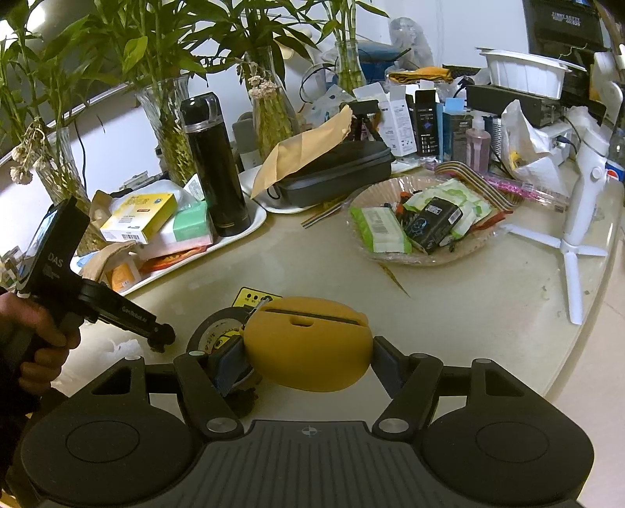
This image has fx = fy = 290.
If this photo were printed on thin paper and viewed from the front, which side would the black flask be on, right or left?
Left.
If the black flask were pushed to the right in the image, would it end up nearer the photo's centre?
Yes.
